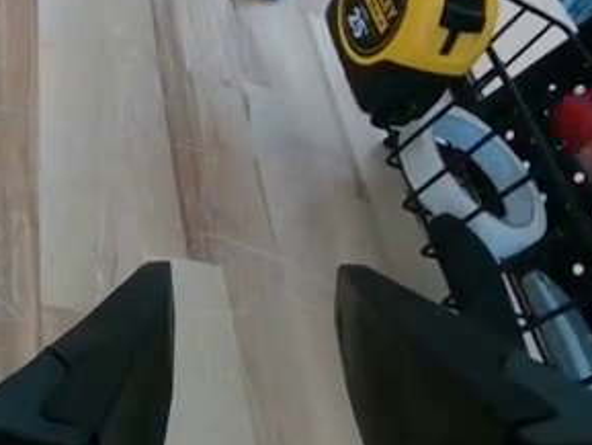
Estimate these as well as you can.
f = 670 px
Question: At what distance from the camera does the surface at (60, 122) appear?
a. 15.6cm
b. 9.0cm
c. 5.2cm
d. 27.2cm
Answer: d. 27.2cm

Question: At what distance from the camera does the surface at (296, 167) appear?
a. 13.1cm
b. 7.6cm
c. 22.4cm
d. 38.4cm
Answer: d. 38.4cm

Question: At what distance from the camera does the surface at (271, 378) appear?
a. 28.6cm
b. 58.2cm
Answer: a. 28.6cm

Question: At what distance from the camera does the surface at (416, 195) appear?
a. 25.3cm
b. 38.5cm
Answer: b. 38.5cm

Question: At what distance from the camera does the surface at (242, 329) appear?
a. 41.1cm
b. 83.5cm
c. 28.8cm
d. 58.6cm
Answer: c. 28.8cm

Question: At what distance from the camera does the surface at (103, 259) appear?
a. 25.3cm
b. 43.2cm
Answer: a. 25.3cm

